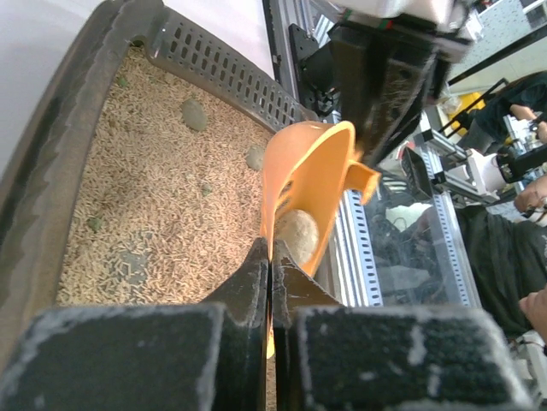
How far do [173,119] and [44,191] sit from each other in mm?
176

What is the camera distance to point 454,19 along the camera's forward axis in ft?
0.638

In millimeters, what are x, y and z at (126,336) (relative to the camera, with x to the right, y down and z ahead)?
(-15, 13, 32)

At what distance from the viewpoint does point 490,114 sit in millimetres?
2341

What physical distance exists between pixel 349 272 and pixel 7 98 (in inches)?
16.42

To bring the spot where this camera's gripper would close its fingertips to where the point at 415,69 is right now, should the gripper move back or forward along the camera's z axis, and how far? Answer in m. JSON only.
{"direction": "forward", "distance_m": 0.039}

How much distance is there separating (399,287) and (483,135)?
2318 mm

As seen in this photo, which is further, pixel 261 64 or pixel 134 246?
pixel 261 64

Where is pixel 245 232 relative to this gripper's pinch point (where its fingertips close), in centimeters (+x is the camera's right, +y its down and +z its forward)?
(-2.9, 0.8, 19.3)

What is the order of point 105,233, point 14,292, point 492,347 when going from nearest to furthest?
point 492,347, point 14,292, point 105,233

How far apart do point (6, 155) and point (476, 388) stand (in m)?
0.298

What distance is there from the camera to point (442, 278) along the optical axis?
0.690 meters

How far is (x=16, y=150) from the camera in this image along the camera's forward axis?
0.611ft

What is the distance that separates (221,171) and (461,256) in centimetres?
71.4

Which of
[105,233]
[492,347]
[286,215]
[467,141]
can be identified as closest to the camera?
[492,347]

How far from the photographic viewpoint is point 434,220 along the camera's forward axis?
756 millimetres

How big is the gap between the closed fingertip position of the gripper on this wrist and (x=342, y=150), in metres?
0.070

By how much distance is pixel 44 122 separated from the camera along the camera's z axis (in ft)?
0.634

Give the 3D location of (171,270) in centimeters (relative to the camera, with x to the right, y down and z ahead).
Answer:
(-8.9, 5.4, 28.3)

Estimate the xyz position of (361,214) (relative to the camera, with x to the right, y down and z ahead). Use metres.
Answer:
(0.137, 0.013, 0.538)

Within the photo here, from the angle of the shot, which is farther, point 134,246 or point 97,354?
point 134,246

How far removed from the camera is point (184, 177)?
0.314 m

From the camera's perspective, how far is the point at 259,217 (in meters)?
0.360

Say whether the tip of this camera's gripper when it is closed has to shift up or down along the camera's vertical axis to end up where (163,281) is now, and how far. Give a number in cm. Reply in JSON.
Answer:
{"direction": "down", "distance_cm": 4.4}

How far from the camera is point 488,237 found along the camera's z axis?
1.034 meters

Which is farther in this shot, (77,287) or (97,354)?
(77,287)

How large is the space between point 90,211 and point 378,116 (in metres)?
0.226
